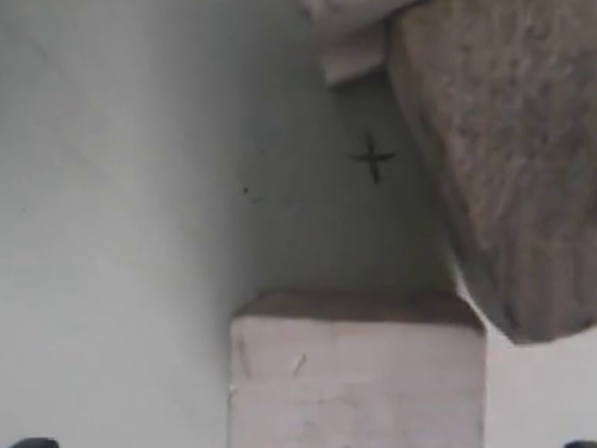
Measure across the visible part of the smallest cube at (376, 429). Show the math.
Actual size ≈ 4.0 cm
Opposite edges: (228, 424), (484, 433)
Apparent size = √((484 - 228)² + (433 - 424)²) = 256 px
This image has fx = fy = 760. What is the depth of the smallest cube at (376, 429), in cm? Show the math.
Distance = focal length · actual size / apparent size = 760 · 4.0 / 256 = 11.9 cm
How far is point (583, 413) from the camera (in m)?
0.155
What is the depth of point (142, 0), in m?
0.155
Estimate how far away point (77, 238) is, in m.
0.161
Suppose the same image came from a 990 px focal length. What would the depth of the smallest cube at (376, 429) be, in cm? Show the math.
Distance = focal length · actual size / apparent size = 990 · 4.0 / 256 = 15.5 cm
